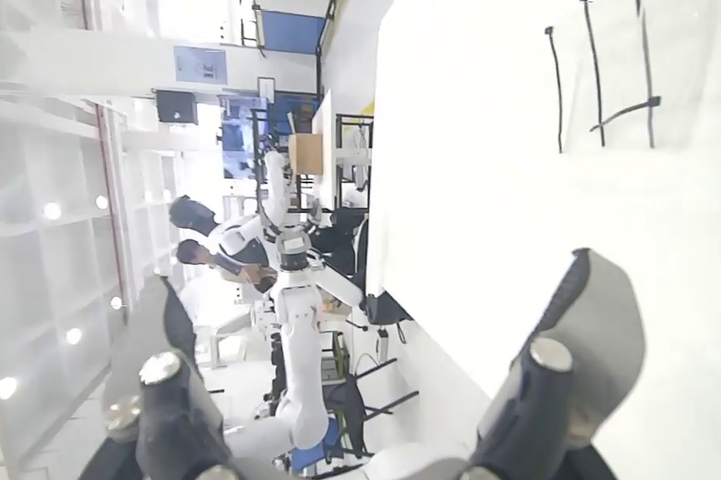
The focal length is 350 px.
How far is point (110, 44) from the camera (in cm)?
429.6
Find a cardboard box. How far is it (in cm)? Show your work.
Pixel: (305, 147)
Edges: (306, 133), (306, 175)
Size in pixels = 175 - 133 = 42 px
Actual size ≈ 22.9 cm
Depth = focal length * actual size / size in pixels = 350 * 22.9 / 42 = 190.8 cm
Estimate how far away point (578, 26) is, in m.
0.280
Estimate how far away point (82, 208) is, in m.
5.115
